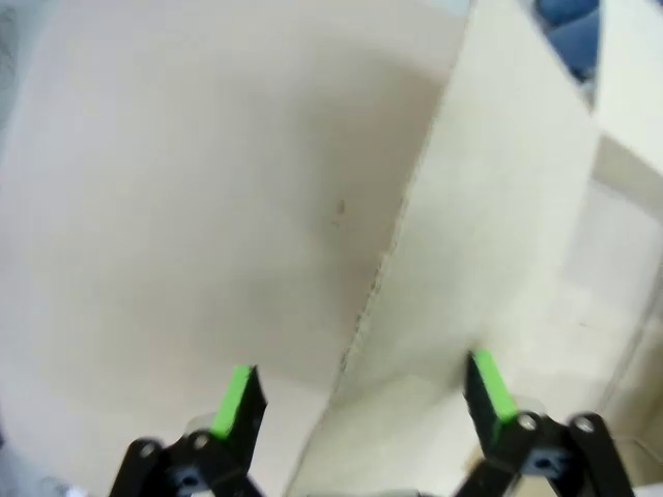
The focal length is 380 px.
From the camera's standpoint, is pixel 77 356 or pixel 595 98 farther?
pixel 77 356

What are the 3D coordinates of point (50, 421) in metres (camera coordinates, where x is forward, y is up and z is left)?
(0.297, -0.182, 0.305)

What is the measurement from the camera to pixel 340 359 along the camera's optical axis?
284 mm

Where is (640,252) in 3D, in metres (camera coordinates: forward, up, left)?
(0.270, 0.002, -0.293)

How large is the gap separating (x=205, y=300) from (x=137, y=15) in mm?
239

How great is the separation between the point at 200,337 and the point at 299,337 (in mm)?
79

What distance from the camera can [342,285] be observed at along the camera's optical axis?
0.27 meters

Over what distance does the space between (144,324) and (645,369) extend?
0.51m

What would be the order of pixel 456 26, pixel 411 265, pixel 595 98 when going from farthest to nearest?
pixel 456 26, pixel 595 98, pixel 411 265

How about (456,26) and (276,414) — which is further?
(276,414)

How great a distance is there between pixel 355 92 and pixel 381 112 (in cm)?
2.3

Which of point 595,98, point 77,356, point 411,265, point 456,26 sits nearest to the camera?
point 411,265

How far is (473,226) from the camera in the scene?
124mm

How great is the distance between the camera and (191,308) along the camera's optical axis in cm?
27.4

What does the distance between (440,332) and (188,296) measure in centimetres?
20.5

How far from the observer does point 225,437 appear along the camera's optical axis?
0.330ft

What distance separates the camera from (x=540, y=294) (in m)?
0.15

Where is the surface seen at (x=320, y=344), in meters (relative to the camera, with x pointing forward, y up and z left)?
(0.281, -0.069, 0.008)

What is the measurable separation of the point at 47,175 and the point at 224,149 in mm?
167

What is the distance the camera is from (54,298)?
27.1 cm

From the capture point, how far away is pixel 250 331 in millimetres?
278

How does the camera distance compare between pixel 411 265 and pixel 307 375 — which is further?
pixel 307 375

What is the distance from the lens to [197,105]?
24.6cm
